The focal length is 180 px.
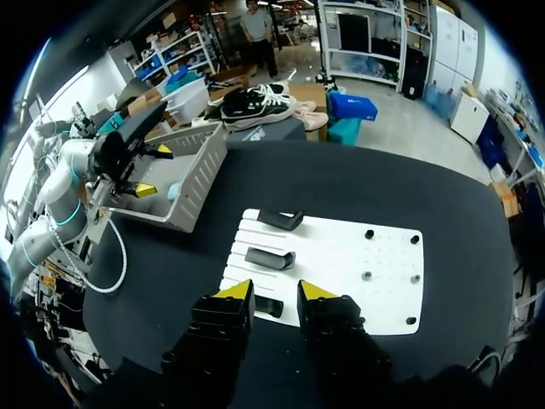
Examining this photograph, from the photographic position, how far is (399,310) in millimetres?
175

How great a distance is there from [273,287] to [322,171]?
22.0 centimetres

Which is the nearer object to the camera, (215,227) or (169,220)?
(169,220)

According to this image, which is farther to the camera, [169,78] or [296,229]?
[169,78]

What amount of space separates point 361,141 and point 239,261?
1.575 m

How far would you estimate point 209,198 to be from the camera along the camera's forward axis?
341mm

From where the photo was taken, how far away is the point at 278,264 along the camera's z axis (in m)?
0.218

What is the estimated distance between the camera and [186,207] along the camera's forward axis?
284 millimetres

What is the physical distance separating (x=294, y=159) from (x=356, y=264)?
23.1 cm

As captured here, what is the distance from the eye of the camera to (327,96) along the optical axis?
1.098 m

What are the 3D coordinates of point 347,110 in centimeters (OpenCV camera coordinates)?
(48.5, -71.2, 101.7)

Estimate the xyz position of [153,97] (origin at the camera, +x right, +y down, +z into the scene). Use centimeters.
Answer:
(-144.0, -136.9, 140.8)

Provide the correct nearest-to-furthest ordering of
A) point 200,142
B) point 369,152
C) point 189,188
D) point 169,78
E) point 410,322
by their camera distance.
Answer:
point 410,322, point 189,188, point 369,152, point 200,142, point 169,78

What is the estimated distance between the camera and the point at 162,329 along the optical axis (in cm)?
22.2

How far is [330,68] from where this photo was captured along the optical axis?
211.0 centimetres

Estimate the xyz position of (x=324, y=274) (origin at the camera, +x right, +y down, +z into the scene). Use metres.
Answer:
(0.064, 0.081, 0.225)

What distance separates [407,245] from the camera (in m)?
0.215

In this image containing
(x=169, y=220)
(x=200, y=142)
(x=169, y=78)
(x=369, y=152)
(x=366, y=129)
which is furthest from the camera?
(x=169, y=78)

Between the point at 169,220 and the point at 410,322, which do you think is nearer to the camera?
the point at 410,322

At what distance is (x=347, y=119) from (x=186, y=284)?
1297 mm

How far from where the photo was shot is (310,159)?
34.2 centimetres

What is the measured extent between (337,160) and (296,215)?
0.166 metres

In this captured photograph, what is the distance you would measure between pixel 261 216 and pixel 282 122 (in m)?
0.518
